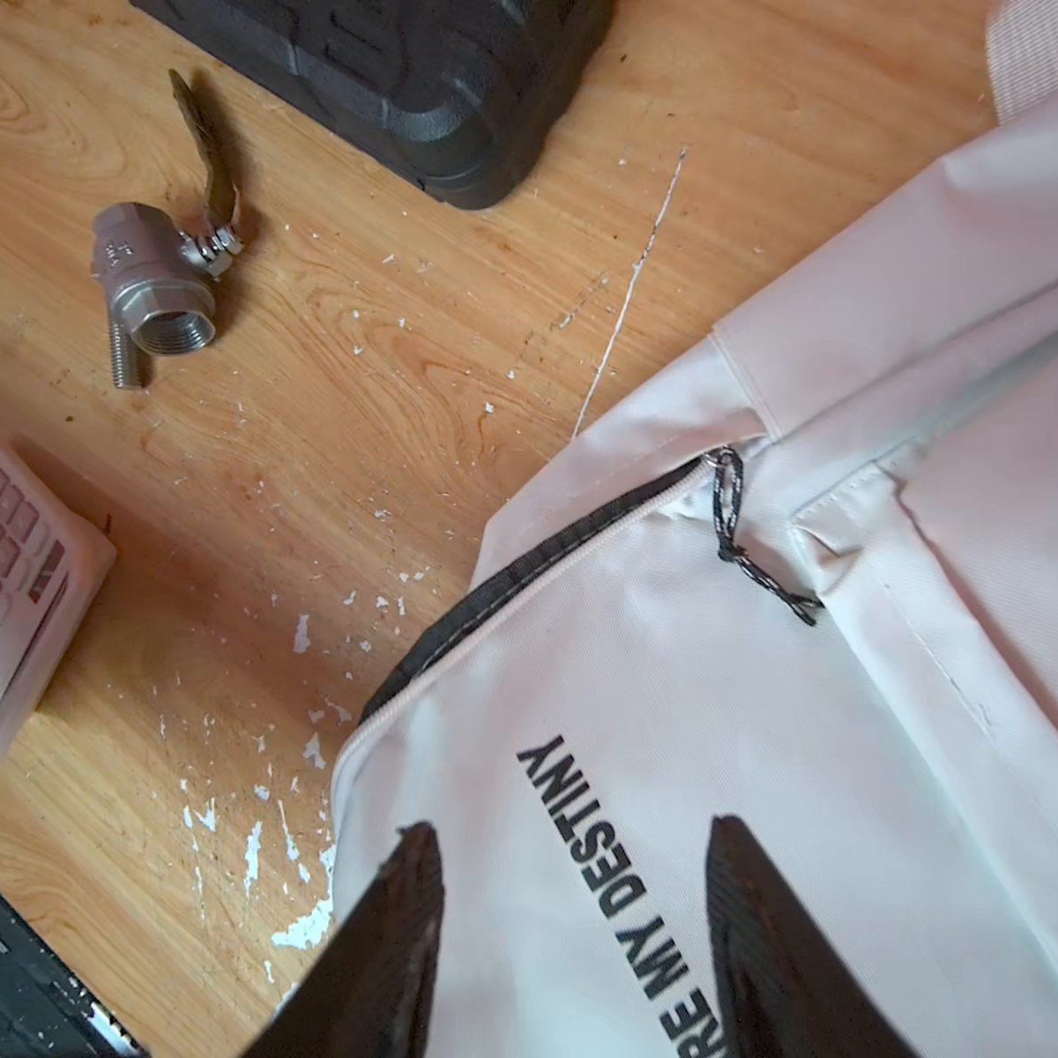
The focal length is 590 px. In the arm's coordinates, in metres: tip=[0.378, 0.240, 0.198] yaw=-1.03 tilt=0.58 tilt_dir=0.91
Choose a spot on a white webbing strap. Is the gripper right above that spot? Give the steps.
White webbing strap: at (1028, 38)
Going straight down, the gripper lands at: (653, 672)
Offset right in the image ≈ 0.155 m
Offset up in the image ≈ 0.239 m
Image right, in the arm's axes = (cos(yaw), sin(yaw)) = (cos(-1.03), sin(-1.03)) = (0.515, -0.857)
Image up, in the arm's axes = (-sin(yaw), cos(yaw)) = (0.857, 0.515)
Move = offset right × image right + offset up × image up = 0.155 × (0.515, -0.857) + 0.239 × (0.857, 0.515) = (0.285, -0.010) m
Goal = tip + move = (0.378, 0.240) + (0.285, -0.010) = (0.663, 0.230) m
Distance to move = √(0.285² + (-0.010)²) = 0.285 m
Lined up (within 0.02 m)? 0.285 ≥ 0.02, so no
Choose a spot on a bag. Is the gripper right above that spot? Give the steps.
Bag: at (975, 585)
Going straight down, the gripper lands at: (653, 672)
Offset right in the image ≈ 0.115 m
Offset up in the image ≈ 0.032 m
Image right, in the arm's axes = (cos(yaw), sin(yaw)) = (cos(-1.03), sin(-1.03)) = (0.515, -0.857)
Image up, in the arm's axes = (-sin(yaw), cos(yaw)) = (0.857, 0.515)
Move = offset right × image right + offset up × image up = 0.115 × (0.515, -0.857) + 0.032 × (0.857, 0.515) = (0.087, -0.082) m
Goal = tip + move = (0.378, 0.240) + (0.087, -0.082) = (0.465, 0.158) m
Distance to move = √(0.087² + (-0.082)²) = 0.120 m
Lined up (within 0.02 m)? 0.120 ≥ 0.02, so no
